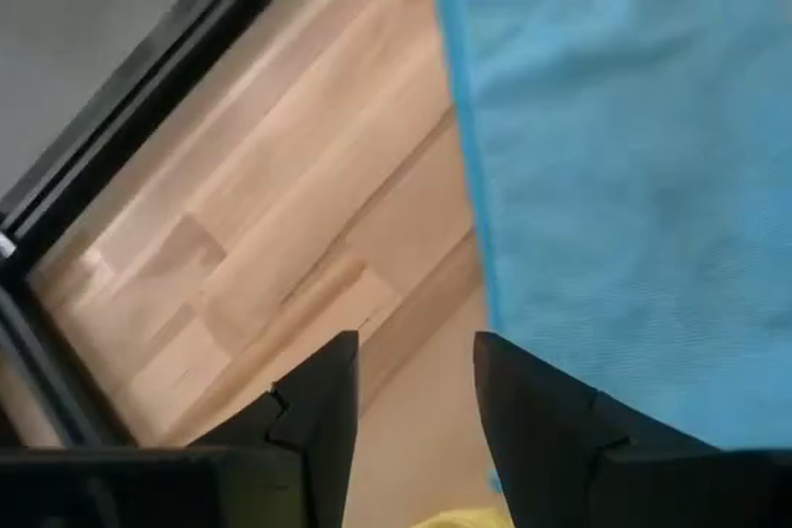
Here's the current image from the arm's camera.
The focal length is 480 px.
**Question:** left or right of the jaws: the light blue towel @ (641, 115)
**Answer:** right

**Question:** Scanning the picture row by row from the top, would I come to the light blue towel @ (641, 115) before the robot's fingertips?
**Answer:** yes

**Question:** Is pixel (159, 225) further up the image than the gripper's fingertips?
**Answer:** yes

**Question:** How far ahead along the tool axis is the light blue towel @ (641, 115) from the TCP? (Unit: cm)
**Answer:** 13.1 cm

